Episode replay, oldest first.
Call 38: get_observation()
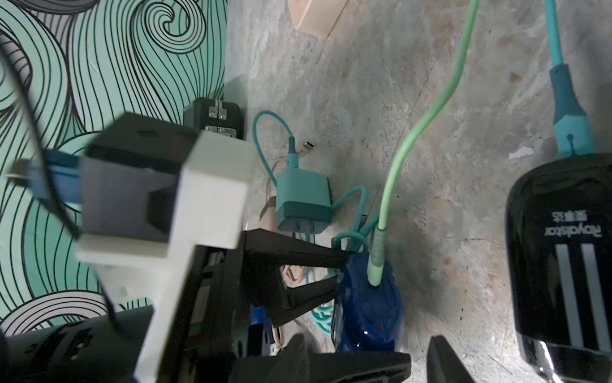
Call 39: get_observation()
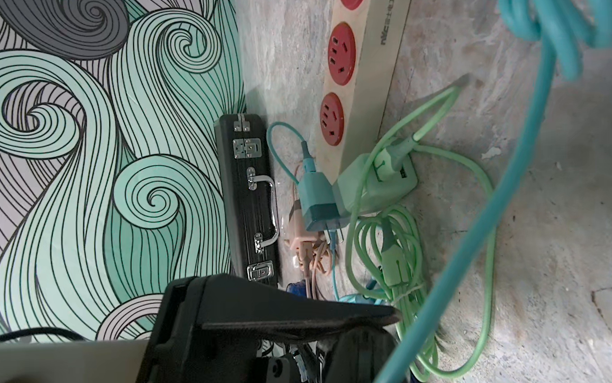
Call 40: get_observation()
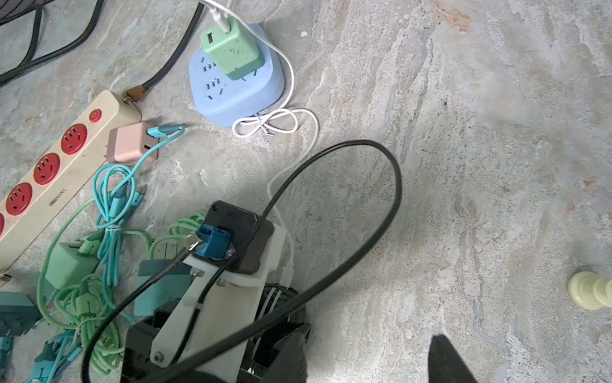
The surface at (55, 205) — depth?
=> 17.1 in
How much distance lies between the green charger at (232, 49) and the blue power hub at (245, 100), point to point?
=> 2.0 in
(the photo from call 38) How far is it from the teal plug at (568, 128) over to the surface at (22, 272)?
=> 29.4 in
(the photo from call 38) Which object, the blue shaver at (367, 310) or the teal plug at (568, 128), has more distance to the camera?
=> The blue shaver
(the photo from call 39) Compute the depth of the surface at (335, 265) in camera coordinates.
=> 12.9 in
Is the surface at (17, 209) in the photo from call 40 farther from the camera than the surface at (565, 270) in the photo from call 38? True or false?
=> True
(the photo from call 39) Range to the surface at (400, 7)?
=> 6.8 in
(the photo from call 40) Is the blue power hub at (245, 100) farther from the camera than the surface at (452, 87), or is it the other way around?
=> The blue power hub at (245, 100)
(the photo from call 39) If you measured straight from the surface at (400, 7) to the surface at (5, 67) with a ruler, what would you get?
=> 26.6 in
